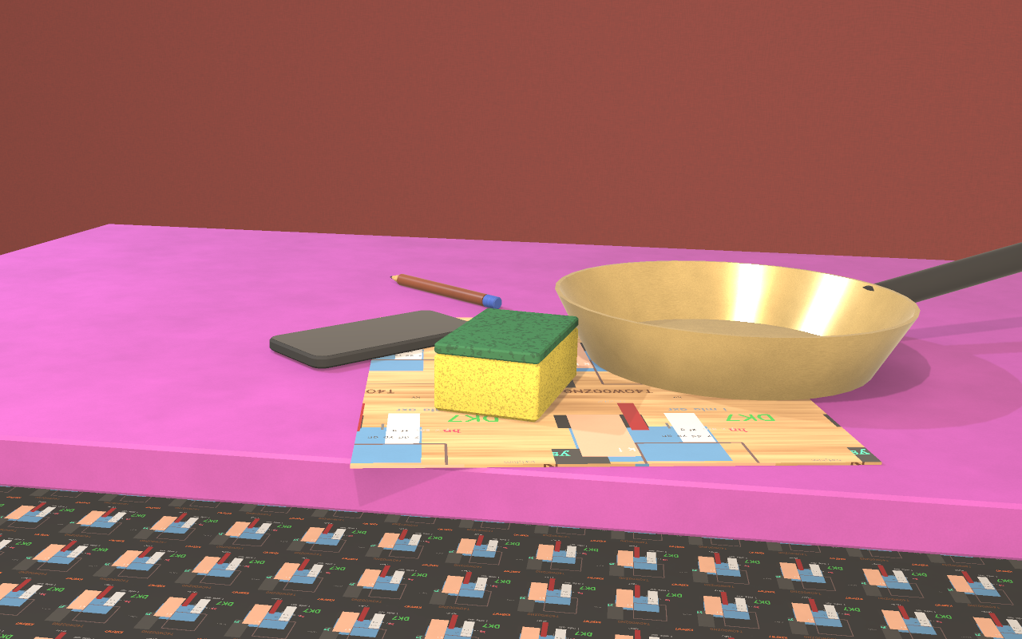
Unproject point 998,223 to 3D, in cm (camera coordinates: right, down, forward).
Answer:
(141.9, -28.0, 296.2)

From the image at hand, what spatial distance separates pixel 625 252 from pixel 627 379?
1.575ft

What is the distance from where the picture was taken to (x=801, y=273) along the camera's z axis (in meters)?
0.780

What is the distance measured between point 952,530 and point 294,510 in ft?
7.116

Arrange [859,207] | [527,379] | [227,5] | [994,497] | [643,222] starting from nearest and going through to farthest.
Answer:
[994,497]
[527,379]
[859,207]
[643,222]
[227,5]

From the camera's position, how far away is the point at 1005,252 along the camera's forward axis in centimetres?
76.2

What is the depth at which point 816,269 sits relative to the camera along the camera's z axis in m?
1.038

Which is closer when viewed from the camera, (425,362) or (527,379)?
(527,379)

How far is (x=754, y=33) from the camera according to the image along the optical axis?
3.117m

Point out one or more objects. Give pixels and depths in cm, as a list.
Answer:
- phone (365, 339): 69.3 cm
- sponge (505, 364): 55.7 cm

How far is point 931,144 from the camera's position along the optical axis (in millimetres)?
2988

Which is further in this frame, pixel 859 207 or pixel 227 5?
pixel 227 5

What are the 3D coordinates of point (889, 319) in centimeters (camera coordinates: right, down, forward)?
(25.7, 0.0, 69.1)

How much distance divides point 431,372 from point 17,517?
212.4 cm

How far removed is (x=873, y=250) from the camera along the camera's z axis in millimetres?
3113

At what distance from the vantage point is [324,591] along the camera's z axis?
210.3 centimetres

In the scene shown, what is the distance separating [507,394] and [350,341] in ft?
0.546

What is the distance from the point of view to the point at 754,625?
79.27 inches
